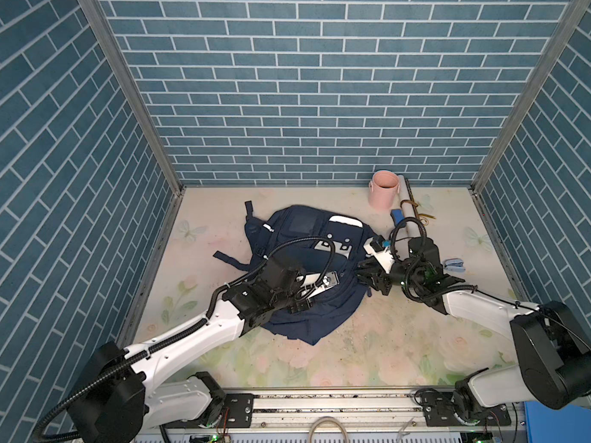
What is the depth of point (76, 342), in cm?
74.0
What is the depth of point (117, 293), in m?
0.905
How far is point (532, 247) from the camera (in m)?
0.967
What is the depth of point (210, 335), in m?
0.508
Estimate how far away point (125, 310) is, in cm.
94.8
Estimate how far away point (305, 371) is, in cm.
81.2
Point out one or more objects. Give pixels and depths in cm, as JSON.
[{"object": "pink metal bucket cup", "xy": [384, 187], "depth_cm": 109.6}, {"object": "aluminium base rail", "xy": [322, 426], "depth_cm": 73.4}]
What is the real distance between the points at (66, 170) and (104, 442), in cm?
57.9
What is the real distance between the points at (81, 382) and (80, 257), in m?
0.429
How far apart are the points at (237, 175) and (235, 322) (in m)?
0.800
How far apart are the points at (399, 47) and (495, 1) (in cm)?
24.4
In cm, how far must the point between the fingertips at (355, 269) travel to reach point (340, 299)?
9.3
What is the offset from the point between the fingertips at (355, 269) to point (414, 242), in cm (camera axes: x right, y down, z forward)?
12.0, -8.3, -12.9
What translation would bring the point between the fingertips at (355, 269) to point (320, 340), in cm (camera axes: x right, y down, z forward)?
-9.6, 19.2, -0.6
